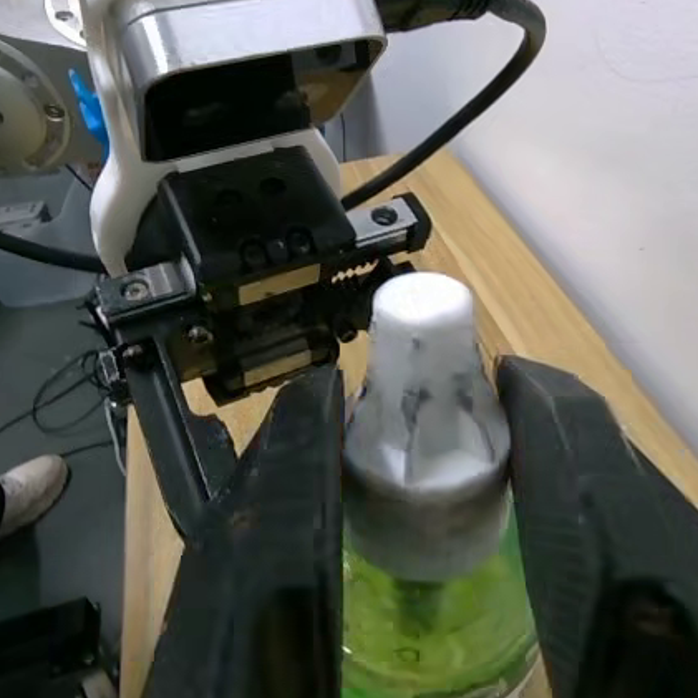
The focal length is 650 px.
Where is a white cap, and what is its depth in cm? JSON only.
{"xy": [426, 445], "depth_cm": 8.7}
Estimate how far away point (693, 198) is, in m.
0.342
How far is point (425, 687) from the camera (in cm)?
10.8
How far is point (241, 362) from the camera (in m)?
0.151
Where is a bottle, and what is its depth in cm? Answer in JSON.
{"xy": [438, 615], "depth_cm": 10.1}
